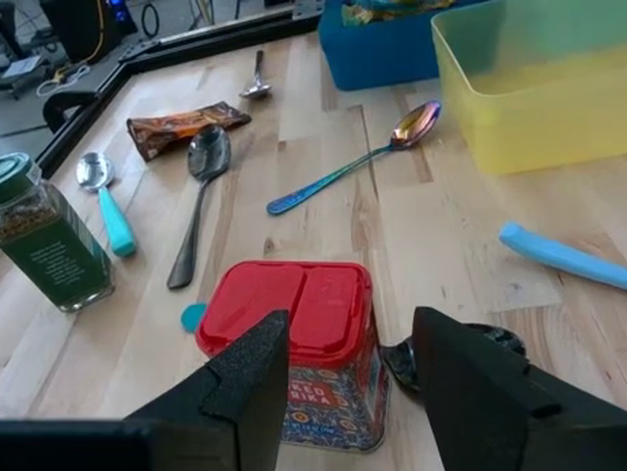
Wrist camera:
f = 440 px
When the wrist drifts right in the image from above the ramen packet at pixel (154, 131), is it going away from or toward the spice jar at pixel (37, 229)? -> away from
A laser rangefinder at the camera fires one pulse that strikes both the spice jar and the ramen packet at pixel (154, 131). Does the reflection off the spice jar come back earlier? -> yes
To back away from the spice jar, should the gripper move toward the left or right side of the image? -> right
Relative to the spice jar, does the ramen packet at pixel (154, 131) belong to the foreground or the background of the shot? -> the background
